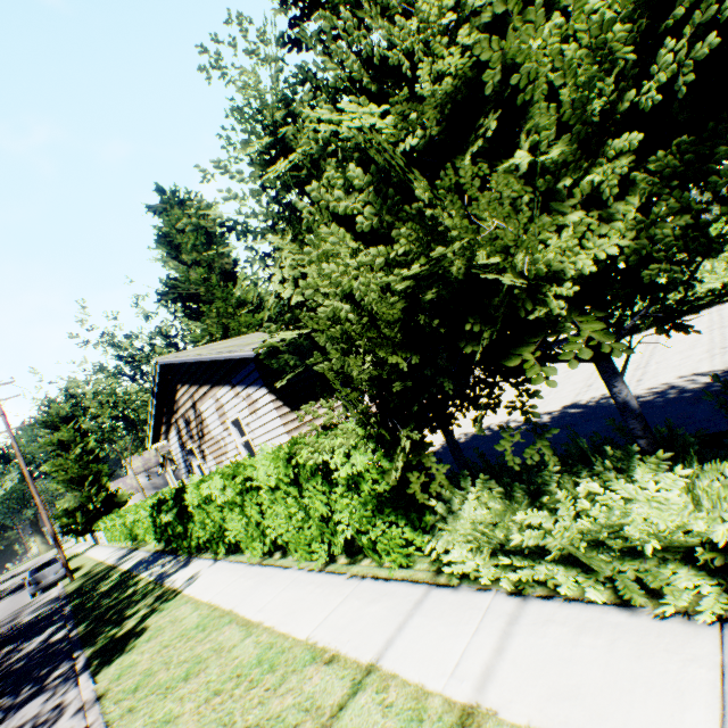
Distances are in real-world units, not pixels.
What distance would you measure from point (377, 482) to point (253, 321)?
18.5m

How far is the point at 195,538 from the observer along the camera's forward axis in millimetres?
11781

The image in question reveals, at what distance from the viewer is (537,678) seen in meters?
2.71

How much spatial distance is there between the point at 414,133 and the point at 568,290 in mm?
1582

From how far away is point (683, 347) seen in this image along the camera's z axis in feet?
29.8

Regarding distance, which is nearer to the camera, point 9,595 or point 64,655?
point 64,655

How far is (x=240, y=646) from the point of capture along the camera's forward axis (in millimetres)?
5102

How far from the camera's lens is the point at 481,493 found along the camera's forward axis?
4160 millimetres

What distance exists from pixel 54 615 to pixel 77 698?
35.4 ft

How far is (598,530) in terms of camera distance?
323cm

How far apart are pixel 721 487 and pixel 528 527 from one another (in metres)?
1.60

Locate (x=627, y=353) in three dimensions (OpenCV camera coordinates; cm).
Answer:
(177, -7, 245)

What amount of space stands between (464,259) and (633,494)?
2.44 m

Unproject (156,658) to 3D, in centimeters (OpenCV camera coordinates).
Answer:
(-342, 484, 599)

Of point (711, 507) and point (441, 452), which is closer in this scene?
point (711, 507)

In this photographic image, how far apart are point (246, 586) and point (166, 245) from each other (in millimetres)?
22614

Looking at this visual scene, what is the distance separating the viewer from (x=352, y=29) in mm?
2055

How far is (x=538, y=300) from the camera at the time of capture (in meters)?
2.55

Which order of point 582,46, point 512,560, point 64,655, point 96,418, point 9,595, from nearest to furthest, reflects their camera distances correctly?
1. point 582,46
2. point 512,560
3. point 64,655
4. point 9,595
5. point 96,418

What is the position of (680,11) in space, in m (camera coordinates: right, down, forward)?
(1.56, -1.74, 1.79)

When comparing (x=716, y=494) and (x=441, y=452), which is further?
(x=441, y=452)

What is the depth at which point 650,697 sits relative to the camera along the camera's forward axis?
7.43ft

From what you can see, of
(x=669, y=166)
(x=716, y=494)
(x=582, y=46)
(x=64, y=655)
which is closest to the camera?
(x=669, y=166)
